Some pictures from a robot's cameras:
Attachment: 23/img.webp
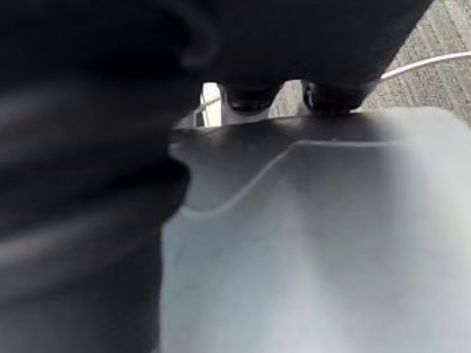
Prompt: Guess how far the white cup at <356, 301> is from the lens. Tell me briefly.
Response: About 8.9 cm.

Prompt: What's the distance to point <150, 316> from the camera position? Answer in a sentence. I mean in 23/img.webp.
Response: The camera is 6.3 cm from point <150, 316>.

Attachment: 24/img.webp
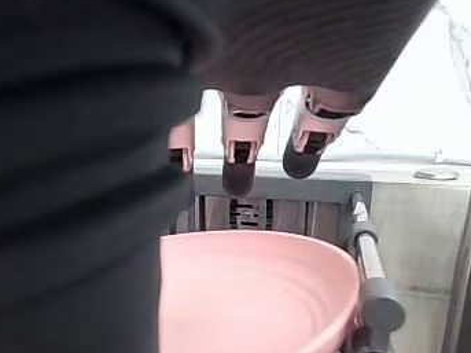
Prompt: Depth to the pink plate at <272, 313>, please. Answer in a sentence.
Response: The pink plate at <272, 313> sits about 22.1 cm away.

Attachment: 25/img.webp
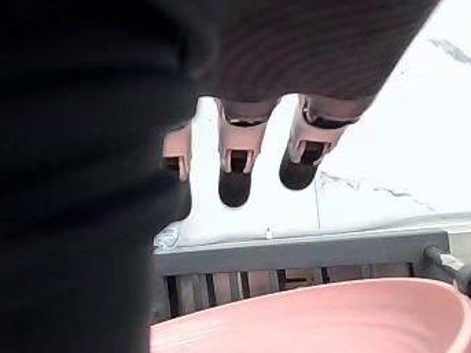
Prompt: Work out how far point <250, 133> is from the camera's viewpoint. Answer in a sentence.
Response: It's about 14.5 cm away.

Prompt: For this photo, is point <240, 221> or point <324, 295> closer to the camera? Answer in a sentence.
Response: The closer one is point <324, 295>.

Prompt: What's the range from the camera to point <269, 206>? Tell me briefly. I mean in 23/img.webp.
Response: Somewhere near 9.5 cm.

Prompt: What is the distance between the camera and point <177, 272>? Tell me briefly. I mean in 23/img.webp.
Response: Depth: 8.9 cm.

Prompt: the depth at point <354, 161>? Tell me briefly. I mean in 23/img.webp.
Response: Close to 10.2 cm.

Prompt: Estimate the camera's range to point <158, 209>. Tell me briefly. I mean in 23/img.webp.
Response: 5.6 cm, roughly.

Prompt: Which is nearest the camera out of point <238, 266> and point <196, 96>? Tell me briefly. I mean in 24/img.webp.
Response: Closer: point <196, 96>

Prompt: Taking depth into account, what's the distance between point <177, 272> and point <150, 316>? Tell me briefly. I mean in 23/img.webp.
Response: Around 2.7 cm.

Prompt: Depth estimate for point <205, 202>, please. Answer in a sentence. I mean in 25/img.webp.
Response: I'd say 49.6 cm.

